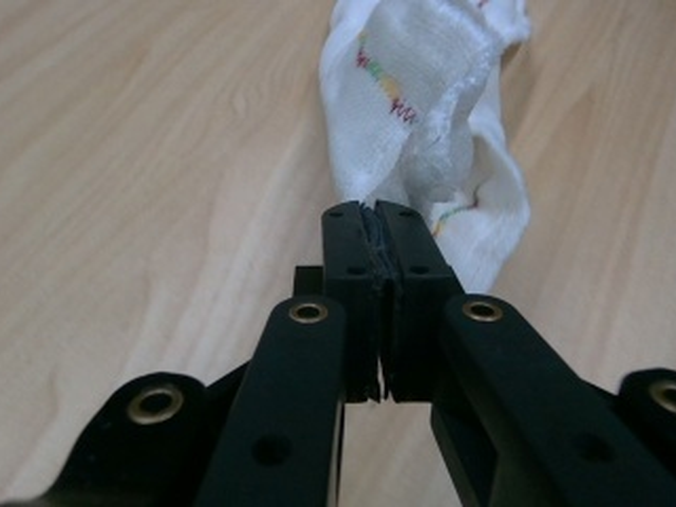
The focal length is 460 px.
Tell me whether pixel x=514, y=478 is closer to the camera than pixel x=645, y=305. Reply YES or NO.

YES.

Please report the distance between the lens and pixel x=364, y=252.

10cm.

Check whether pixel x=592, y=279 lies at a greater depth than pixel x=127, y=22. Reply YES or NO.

NO.

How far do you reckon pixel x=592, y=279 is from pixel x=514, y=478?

15cm.

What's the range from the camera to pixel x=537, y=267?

19cm.

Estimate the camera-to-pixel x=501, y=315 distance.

8cm.

